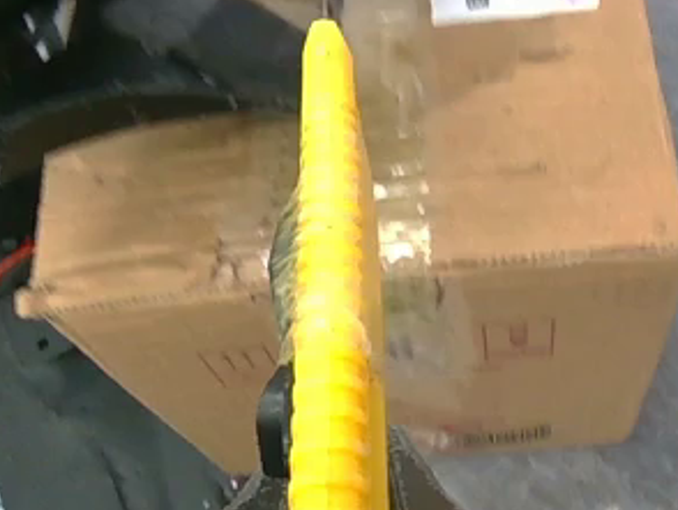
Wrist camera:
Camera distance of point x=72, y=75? approximately 0.233 m
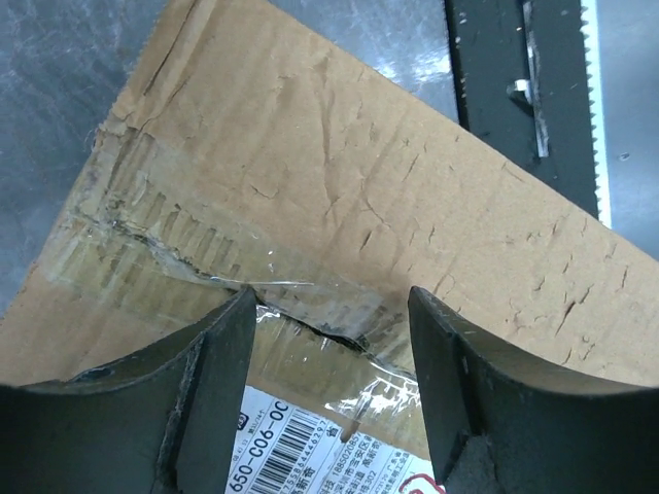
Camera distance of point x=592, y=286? approximately 0.188 m
